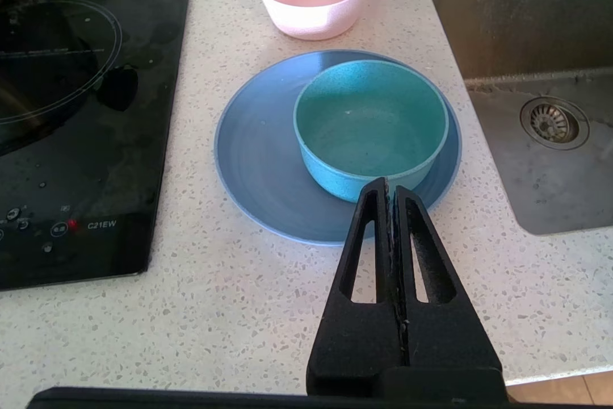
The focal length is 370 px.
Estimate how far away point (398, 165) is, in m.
0.307
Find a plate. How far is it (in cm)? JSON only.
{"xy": [272, 188], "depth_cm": 30.6}
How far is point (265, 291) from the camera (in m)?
0.270
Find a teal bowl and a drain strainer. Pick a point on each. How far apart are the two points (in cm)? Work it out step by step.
Teal bowl: at (370, 114), depth ≈ 32.8 cm
Drain strainer: at (555, 122), depth ≈ 63.8 cm
Gap across the image ≈ 34.5 cm
Depth gap = 63.8 − 32.8 = 31.0 cm
Straight-line distance = √(gap across the image² + depth gap²) = √(34.5² + 31.0²) = 46.4 cm
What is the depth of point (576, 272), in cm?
27.7
